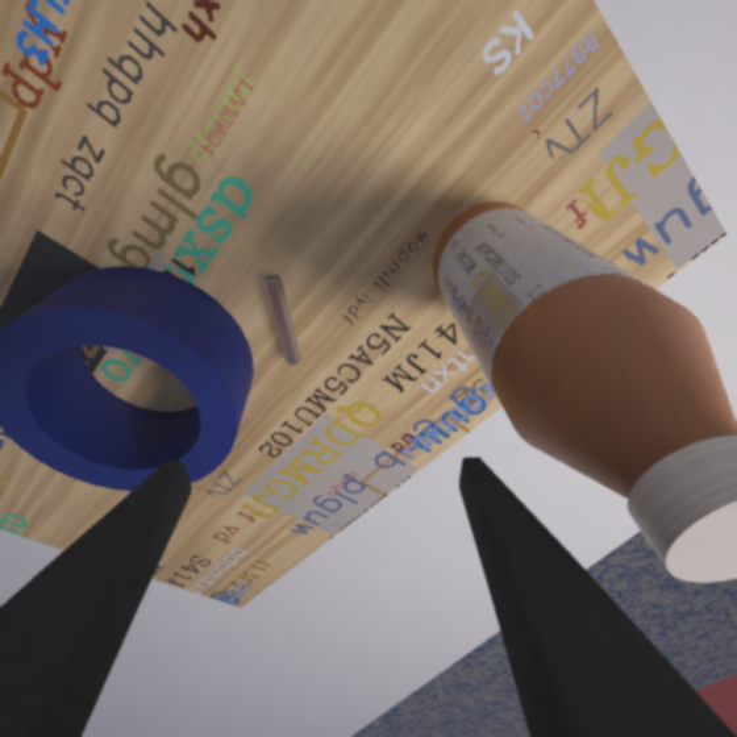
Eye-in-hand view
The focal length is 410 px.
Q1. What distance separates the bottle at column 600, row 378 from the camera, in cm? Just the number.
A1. 9.7

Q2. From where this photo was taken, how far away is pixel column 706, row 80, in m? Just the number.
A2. 0.176

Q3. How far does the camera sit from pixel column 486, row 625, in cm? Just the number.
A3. 44.6

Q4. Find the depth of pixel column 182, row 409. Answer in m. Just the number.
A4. 0.254

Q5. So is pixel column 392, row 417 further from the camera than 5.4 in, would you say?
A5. Yes.

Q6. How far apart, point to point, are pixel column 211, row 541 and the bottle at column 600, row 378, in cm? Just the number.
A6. 32.6

